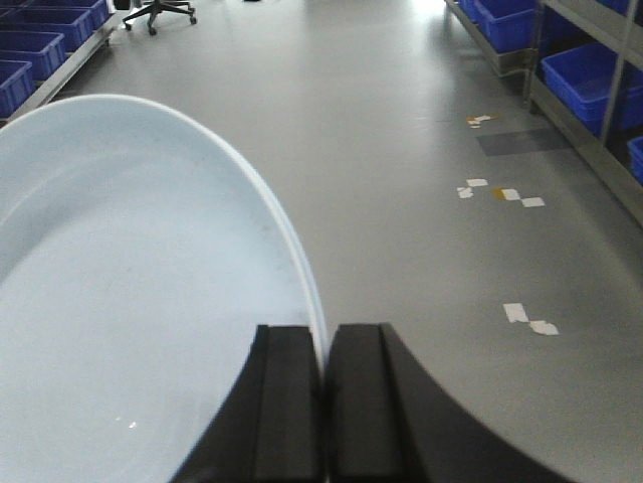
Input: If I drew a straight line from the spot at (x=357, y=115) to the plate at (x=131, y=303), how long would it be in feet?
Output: 7.6
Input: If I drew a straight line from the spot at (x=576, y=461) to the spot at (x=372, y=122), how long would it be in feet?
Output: 5.4
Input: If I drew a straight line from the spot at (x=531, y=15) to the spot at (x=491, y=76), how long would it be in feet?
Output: 1.3
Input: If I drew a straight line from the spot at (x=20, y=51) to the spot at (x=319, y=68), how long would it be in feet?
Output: 5.2
